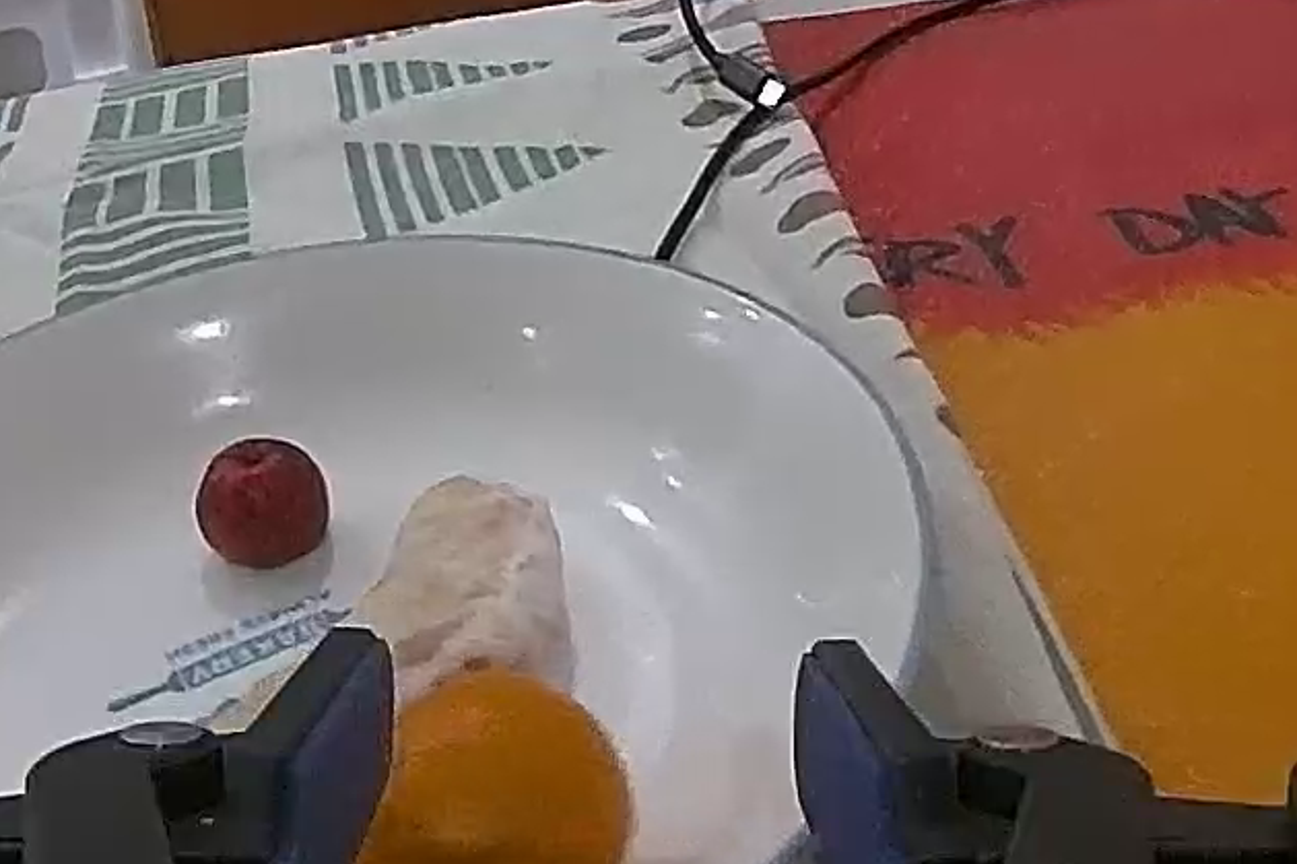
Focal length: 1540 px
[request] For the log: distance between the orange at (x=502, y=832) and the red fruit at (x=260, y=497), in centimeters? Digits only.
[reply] 11.2
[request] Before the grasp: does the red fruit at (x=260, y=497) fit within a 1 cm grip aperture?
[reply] no
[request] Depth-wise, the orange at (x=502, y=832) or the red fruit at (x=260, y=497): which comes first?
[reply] orange
